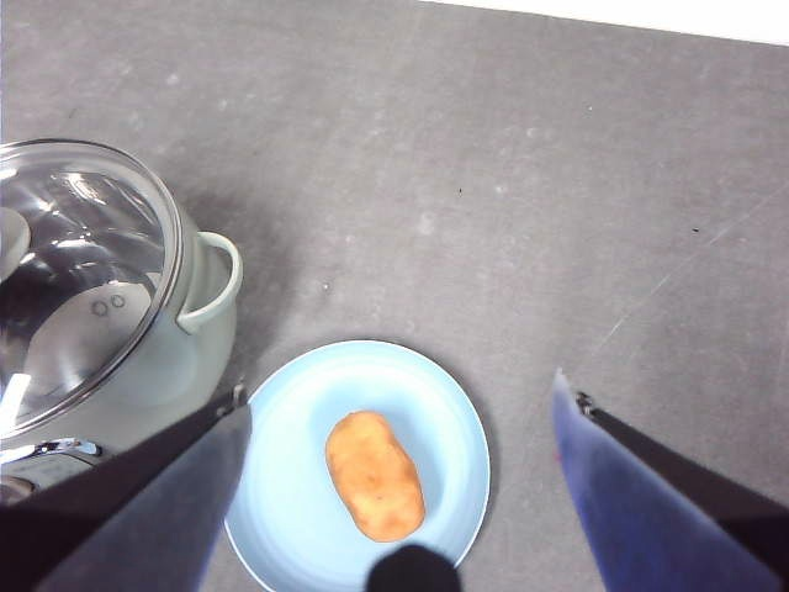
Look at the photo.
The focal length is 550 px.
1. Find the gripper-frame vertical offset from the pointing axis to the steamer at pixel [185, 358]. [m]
0.107 m down
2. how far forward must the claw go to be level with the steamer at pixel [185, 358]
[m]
0.225 m
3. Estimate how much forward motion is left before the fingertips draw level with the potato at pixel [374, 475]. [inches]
7.6 in
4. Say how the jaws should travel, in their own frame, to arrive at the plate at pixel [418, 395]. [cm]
1.2 cm right, then 17.1 cm down, then 28.1 cm forward
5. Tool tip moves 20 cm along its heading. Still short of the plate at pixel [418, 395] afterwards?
Yes
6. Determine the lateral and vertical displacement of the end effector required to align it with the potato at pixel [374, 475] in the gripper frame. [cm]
2.0 cm left, then 18.0 cm down
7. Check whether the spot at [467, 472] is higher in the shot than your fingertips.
No
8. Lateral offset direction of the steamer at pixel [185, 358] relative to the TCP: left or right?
Left
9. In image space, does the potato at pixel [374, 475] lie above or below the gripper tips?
Below
